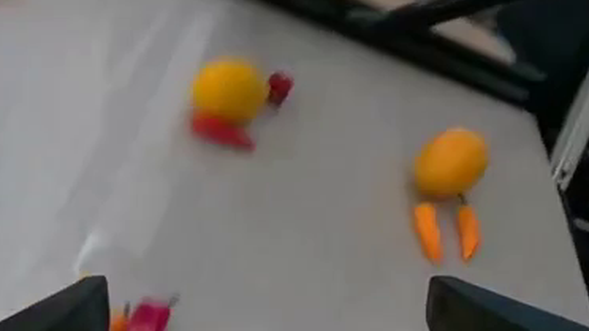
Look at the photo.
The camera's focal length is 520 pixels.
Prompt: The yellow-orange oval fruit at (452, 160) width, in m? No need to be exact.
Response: Just about 0.06 meters.

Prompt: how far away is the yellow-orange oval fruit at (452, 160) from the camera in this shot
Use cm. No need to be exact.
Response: That's 43 centimeters.

